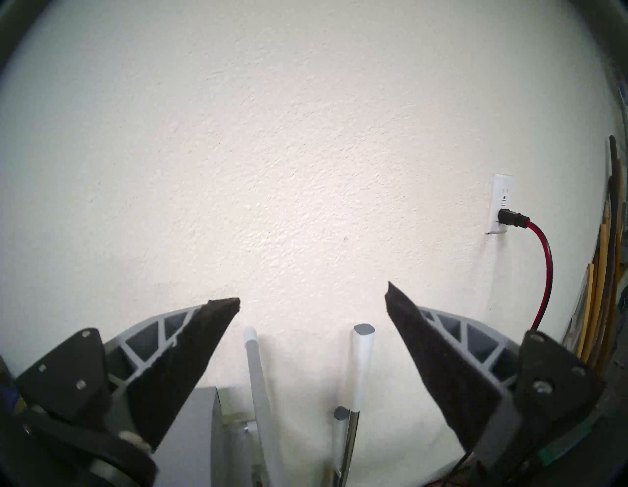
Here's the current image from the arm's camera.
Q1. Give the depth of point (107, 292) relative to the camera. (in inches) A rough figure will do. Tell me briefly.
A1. I'd estimate 10 inches.

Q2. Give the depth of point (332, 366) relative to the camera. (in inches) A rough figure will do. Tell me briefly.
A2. I'd estimate 15 inches.

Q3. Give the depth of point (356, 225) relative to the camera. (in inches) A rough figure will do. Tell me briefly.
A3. I'd estimate 13 inches.

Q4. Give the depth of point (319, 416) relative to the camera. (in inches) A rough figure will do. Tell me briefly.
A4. I'd estimate 16 inches.

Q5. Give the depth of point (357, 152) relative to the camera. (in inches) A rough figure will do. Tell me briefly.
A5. I'd estimate 12 inches.

